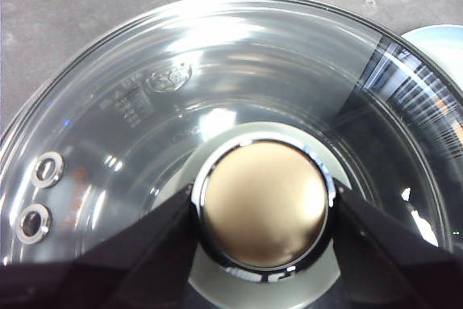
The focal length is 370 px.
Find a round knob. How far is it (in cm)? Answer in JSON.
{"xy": [266, 195], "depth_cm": 10.4}
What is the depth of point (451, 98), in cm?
16.3
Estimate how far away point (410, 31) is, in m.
0.356
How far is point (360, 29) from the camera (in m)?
0.173
